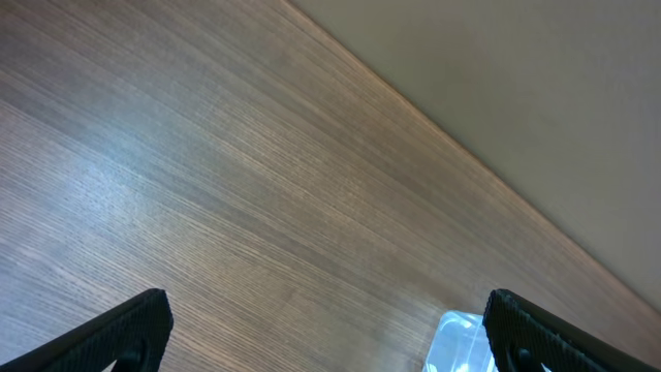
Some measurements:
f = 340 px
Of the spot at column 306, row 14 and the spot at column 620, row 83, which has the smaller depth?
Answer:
spot at column 620, row 83
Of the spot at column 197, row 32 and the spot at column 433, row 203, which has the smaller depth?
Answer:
spot at column 197, row 32
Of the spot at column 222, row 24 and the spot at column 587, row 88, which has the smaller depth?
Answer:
spot at column 587, row 88
